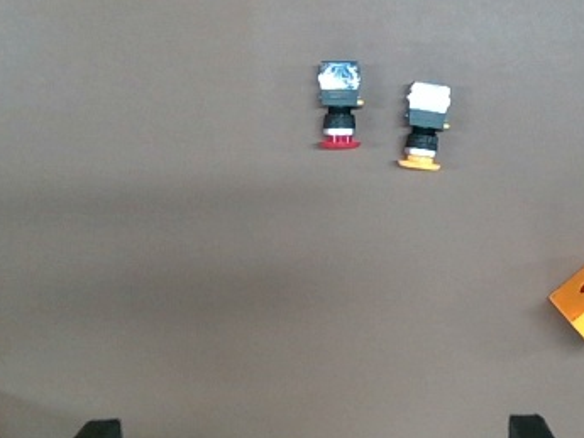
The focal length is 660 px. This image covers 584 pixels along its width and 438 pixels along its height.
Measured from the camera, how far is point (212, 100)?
618mm

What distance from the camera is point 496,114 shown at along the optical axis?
23.23 inches

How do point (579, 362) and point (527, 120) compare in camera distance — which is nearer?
point (527, 120)

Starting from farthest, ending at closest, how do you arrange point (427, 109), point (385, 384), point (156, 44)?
point (385, 384) > point (156, 44) > point (427, 109)

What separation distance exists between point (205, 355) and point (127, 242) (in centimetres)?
13.6

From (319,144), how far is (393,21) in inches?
5.22

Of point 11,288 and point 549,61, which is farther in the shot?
point 11,288

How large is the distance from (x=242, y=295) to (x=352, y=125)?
0.654 ft

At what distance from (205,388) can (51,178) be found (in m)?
0.25

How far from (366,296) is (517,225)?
16.0 cm

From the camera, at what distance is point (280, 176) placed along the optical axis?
62.5 cm

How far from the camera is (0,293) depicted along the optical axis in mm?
679

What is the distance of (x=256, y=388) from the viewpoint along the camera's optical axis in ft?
2.20

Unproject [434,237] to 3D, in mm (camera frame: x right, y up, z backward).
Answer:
(137, -18, -620)

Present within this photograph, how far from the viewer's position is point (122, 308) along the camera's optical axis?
0.67m

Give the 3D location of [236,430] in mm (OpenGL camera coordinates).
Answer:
(-55, -214, -681)

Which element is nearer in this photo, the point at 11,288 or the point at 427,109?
the point at 427,109

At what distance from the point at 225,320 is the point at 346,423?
6.31 inches

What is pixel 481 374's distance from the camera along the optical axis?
641 mm

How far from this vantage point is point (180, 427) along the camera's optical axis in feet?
2.25

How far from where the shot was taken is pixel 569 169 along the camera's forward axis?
592 mm

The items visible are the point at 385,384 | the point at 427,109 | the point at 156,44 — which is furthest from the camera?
the point at 385,384

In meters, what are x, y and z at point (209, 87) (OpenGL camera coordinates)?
(-0.076, 0.123, -0.616)
